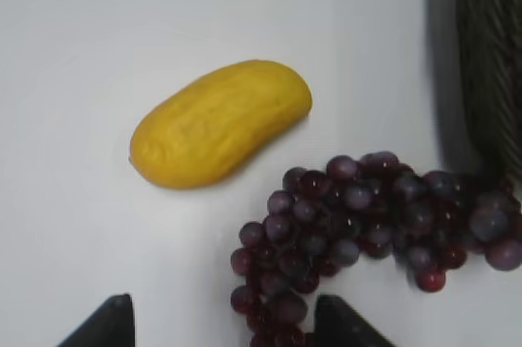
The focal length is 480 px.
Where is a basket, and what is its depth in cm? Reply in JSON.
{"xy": [489, 73], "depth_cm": 26.8}
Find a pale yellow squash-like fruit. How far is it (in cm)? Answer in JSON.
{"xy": [220, 123], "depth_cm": 28.8}
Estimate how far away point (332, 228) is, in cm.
29.5
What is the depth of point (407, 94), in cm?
34.2
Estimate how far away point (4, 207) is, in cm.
33.0
